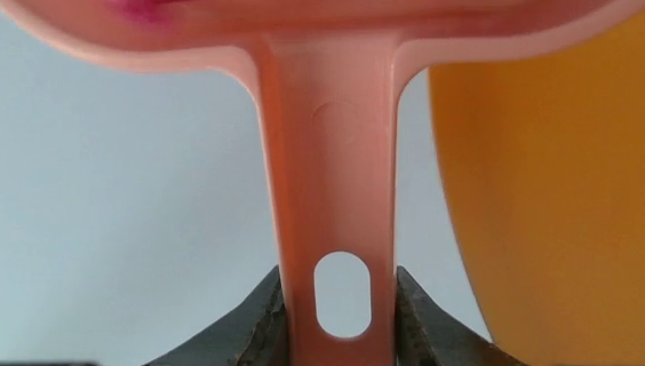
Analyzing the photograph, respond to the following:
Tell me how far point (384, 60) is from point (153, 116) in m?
0.259

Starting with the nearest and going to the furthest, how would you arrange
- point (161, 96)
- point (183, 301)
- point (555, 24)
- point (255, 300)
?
point (555, 24) → point (255, 300) → point (161, 96) → point (183, 301)

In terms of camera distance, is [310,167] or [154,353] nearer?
[310,167]

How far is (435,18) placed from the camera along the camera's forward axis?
94mm

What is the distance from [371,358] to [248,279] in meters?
0.257

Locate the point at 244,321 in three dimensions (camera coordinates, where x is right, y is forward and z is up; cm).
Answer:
(-1.5, 9.4, -2.6)

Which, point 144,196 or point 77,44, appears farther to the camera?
point 144,196

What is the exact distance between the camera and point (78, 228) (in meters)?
0.333

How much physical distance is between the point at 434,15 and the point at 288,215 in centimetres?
4.8

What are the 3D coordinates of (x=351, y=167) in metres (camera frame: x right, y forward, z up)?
(0.006, 0.097, 0.003)

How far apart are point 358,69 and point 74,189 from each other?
0.950ft

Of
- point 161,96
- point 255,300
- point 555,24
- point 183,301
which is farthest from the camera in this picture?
point 183,301

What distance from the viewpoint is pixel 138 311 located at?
14.03 inches

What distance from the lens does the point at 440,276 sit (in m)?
0.375

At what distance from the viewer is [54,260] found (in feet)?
1.109

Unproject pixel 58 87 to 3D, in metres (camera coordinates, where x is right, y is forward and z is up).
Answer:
(-0.159, 0.313, 0.057)

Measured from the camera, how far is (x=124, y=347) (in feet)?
1.194

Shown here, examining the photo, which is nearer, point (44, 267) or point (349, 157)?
point (349, 157)

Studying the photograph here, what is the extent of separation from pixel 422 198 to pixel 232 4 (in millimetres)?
275

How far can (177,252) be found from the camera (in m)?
0.345

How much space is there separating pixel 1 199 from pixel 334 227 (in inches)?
12.05

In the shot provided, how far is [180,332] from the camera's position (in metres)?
0.365

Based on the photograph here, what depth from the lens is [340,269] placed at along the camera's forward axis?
363 millimetres
